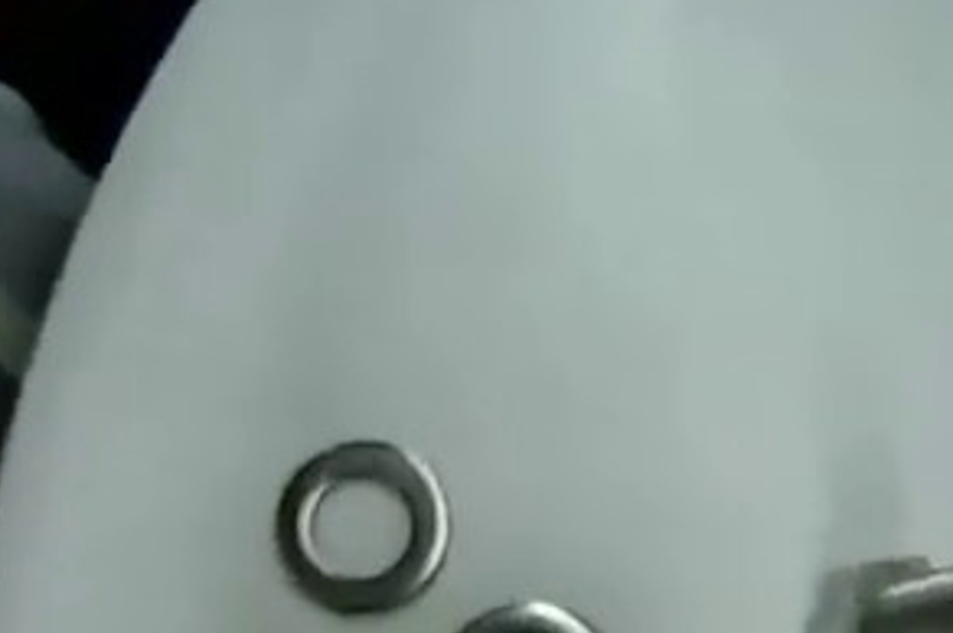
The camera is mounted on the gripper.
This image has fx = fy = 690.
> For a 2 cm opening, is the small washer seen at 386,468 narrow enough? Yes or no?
No
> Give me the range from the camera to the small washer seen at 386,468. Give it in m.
Roughly 0.142 m
